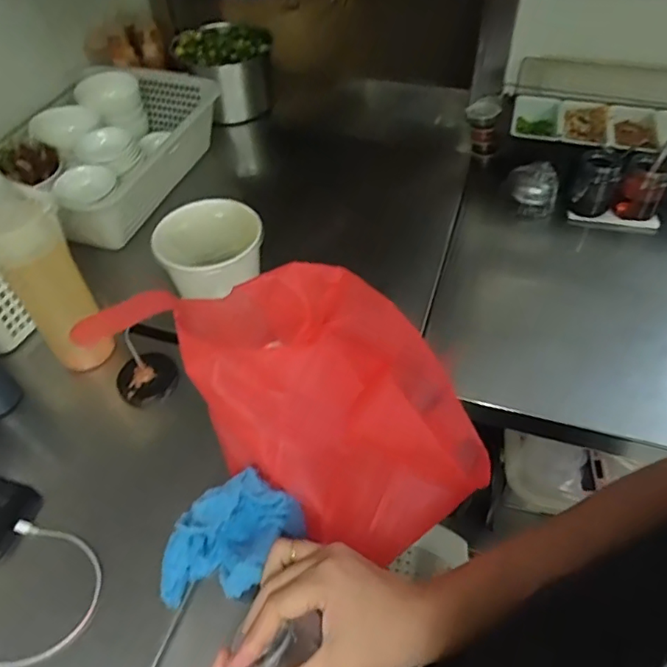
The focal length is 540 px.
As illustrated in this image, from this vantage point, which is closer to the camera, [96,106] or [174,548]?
[174,548]

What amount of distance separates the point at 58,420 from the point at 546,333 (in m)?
0.817

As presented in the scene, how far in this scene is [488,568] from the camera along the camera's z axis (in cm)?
37.4

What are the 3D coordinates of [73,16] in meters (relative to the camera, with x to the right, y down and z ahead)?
(-0.481, -0.586, 1.008)

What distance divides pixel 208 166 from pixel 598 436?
835 millimetres

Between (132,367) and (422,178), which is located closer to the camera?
(132,367)

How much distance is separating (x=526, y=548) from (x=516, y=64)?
33.40 inches

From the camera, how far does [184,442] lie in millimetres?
814

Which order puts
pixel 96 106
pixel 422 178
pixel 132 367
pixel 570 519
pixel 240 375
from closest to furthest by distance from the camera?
pixel 570 519
pixel 240 375
pixel 132 367
pixel 96 106
pixel 422 178

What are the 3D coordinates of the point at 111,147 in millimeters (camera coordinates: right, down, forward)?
(-351, -294, 861)

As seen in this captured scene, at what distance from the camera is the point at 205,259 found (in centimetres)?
69.0

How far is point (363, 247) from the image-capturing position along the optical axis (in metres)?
1.339

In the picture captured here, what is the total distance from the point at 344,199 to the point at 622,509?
1.017m

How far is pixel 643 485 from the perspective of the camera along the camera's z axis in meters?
0.369

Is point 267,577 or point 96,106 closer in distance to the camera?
point 267,577

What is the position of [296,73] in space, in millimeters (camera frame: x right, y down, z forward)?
(-89, -621, 1304)

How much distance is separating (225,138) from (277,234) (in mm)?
322

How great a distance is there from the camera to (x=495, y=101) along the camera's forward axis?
920 mm

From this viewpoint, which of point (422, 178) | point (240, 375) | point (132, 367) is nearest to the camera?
point (240, 375)

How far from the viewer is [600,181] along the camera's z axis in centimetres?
81.1

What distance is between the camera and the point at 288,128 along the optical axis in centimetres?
116.1

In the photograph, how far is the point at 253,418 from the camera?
17.76 inches

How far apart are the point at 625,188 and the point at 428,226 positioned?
481mm
